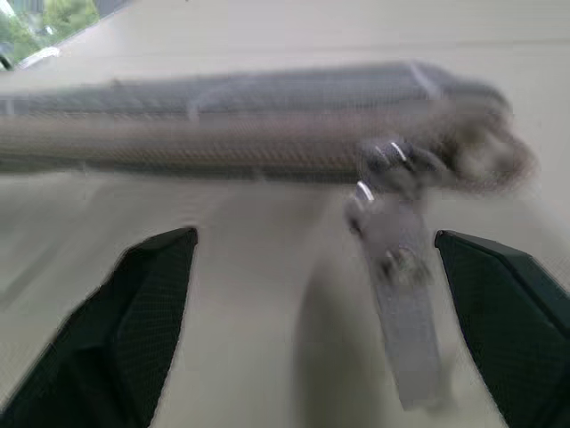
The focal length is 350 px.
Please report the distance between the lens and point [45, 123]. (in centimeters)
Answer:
About 12.1 centimeters from the camera.
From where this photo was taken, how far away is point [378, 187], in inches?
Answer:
About 3.3 inches from the camera.
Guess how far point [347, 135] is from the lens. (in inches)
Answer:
Maybe 3.4 inches.
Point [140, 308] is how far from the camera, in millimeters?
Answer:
Looks like 65 millimeters.
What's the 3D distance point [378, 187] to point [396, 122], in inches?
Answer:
Best guess: 0.7 inches.
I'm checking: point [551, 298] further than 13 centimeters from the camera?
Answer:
no
